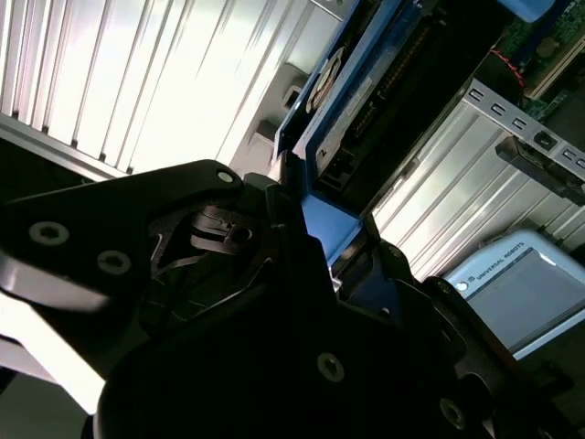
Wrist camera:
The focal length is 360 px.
- Where in the image can you see a teach pendant? Don't guess: give N/A if it isn't shown.
- x=522, y=283
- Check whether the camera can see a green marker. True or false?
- false
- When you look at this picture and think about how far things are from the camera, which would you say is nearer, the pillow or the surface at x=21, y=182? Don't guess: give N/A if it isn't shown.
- N/A
